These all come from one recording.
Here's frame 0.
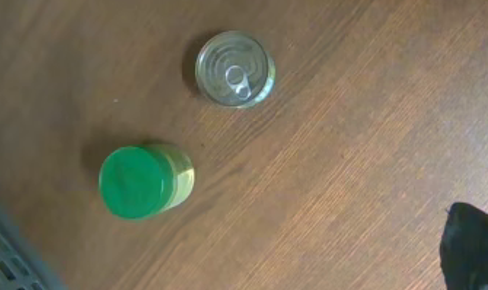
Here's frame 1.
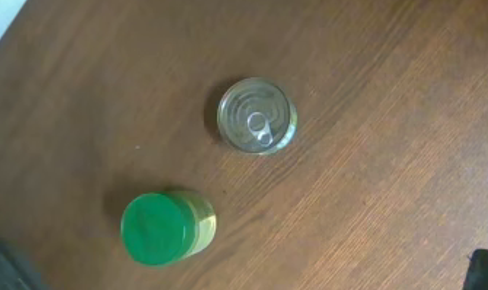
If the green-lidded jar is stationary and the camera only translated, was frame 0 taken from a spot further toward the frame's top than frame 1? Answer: no
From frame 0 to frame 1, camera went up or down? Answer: up
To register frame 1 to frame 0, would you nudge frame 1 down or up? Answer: up
